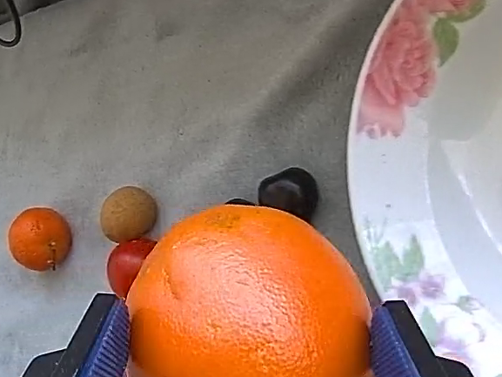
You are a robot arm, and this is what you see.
Suppose both were swapped for identical balls at the same spots. Which ball would appear larger, the brown fruit at (127,215) or the big orange at (248,313)?
the big orange

If this photo were mirrored by mistake, on which side of the big orange at (248,313) would the brown fruit at (127,215) appear, right or left?
right

If the brown fruit at (127,215) and the big orange at (248,313) were slid sideways until both sat on one line of sight from the camera, which would be hidden behind the other, the big orange at (248,313) or the brown fruit at (127,215)?
the brown fruit

Suppose the planner mirrors the frame horizontally. Which side, left or right, holds the brown fruit at (127,215)?
right

